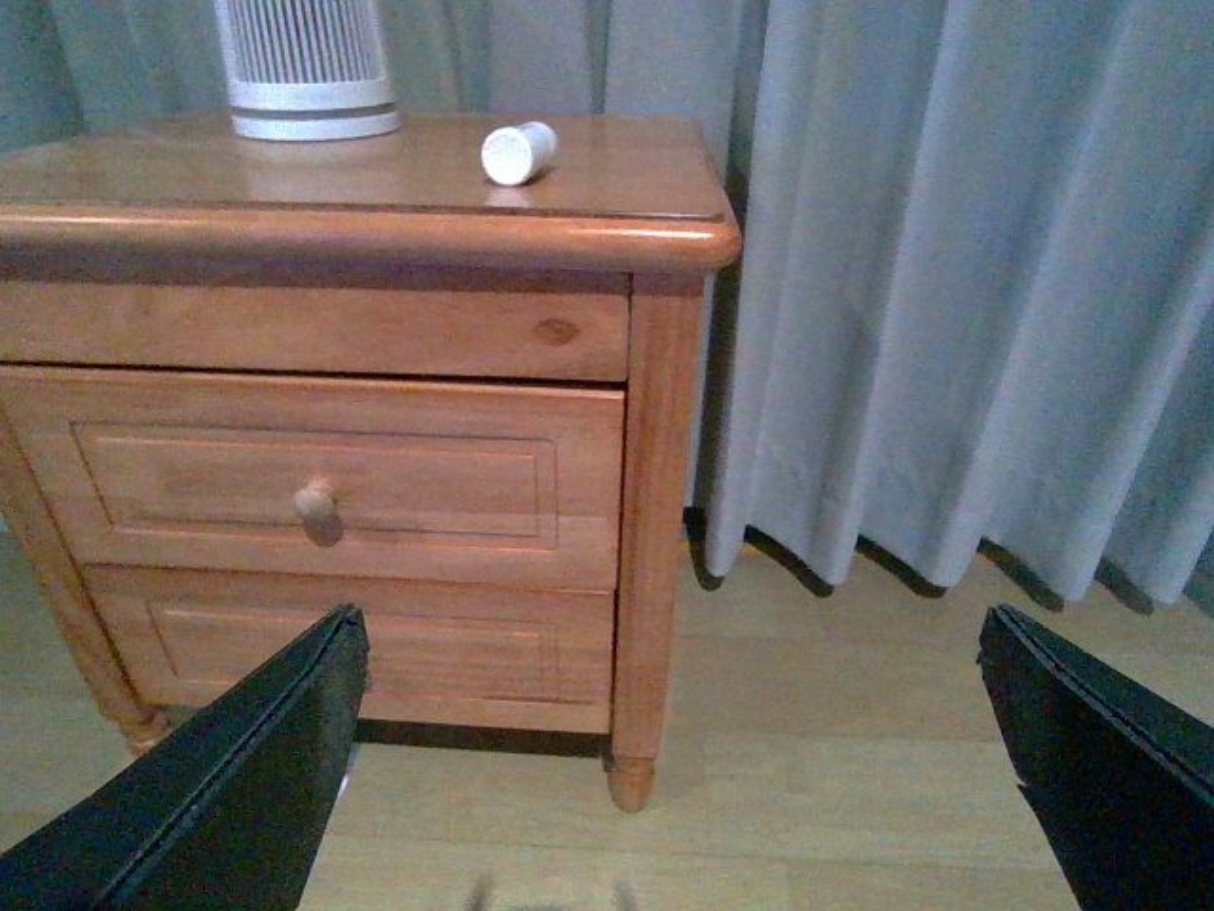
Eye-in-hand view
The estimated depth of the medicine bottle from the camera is 0.417 m.
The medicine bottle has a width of 0.029 m.
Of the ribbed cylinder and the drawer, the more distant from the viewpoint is the ribbed cylinder.
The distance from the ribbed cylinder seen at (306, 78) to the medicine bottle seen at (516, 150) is 0.245 m.
